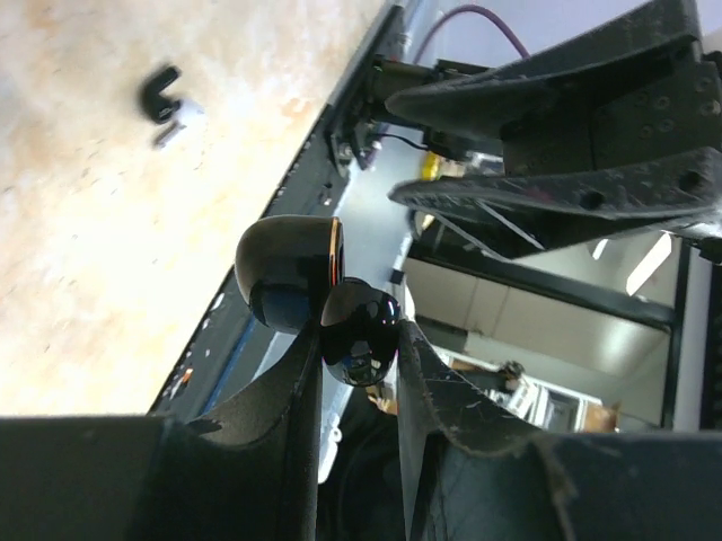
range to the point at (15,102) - 17.4 centimetres
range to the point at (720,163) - 17.4 centimetres
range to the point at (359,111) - 48.6 centimetres
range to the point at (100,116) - 21.1 centimetres
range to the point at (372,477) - 101.2 centimetres
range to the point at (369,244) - 71.7 centimetres
